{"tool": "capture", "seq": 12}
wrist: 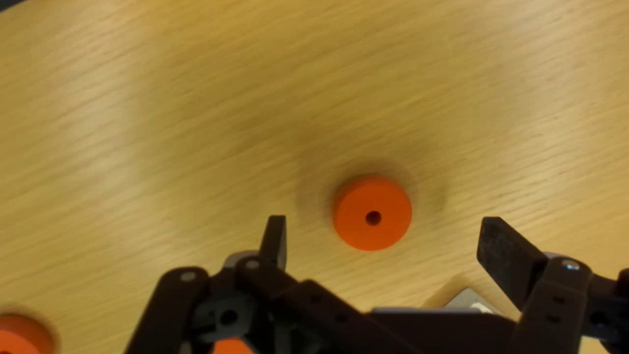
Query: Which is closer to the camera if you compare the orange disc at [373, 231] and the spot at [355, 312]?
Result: The spot at [355, 312] is closer to the camera.
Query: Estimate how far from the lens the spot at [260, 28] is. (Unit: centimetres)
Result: Around 14.3 cm.
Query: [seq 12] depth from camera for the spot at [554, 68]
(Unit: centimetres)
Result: Somewhere near 15.3 cm.
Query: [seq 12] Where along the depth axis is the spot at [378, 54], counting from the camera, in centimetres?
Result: The camera is 14.8 cm from the spot at [378, 54].
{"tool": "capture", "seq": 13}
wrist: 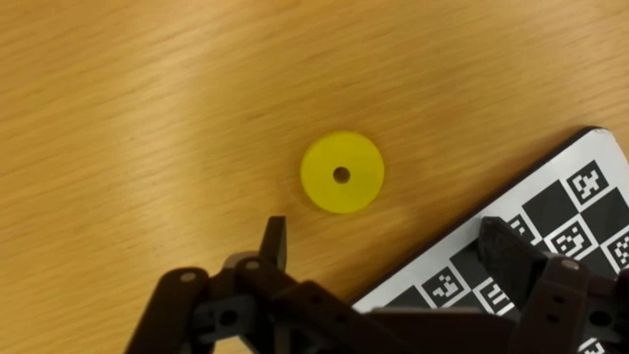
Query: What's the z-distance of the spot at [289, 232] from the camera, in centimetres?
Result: 17.4 cm, roughly.
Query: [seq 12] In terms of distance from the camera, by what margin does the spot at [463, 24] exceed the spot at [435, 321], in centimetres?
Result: It's 5.2 cm deeper.
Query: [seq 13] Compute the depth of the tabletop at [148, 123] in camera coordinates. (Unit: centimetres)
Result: It's 16.1 cm away.
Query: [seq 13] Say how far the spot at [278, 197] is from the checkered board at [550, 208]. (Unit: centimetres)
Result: Just about 12.4 cm.
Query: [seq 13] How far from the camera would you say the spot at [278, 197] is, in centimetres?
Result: 17.0 cm from the camera.
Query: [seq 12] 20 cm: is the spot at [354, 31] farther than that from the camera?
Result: No
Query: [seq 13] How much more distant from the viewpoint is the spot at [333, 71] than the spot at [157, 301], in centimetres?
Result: That's about 6.1 cm.
